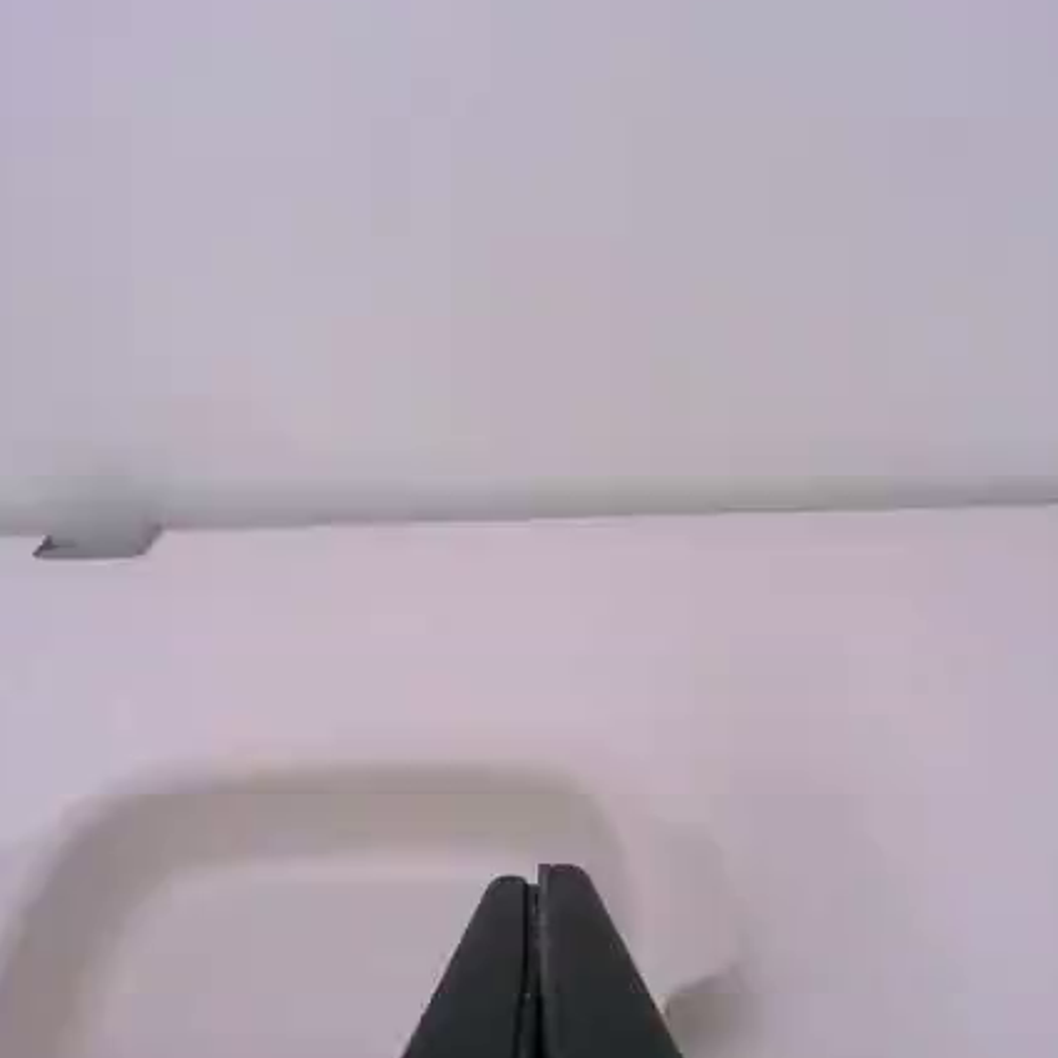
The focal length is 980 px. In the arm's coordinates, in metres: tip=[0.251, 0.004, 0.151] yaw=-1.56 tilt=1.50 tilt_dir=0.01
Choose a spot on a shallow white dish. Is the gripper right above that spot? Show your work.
Shallow white dish: at (195, 972)
Spot straight below the gripper: below the picture
Offset right in the picture: about -0.114 m
Offset up in the picture: about 0.139 m
Picture right, in the arm's axes = (cos(yaw), sin(yaw)) = (cos(-1.56), sin(-1.56)) = (0.011, -1.000)
Picture up, in the arm's axes = (-sin(yaw), cos(yaw)) = (1.000, 0.011)
Move = offset right * picture right + offset up * picture up = -0.114 * (0.011, -1.000) + 0.139 * (1.000, 0.011) = (0.138, 0.116) m
Goal = tip + move = (0.251, 0.004) + (0.138, 0.116) = (0.389, 0.120) m
Distance to move = sqrt(0.138^2 + 0.116^2) = 0.180 m
Lined up (within 0.02 m)? 0.180 >= 0.02, so no
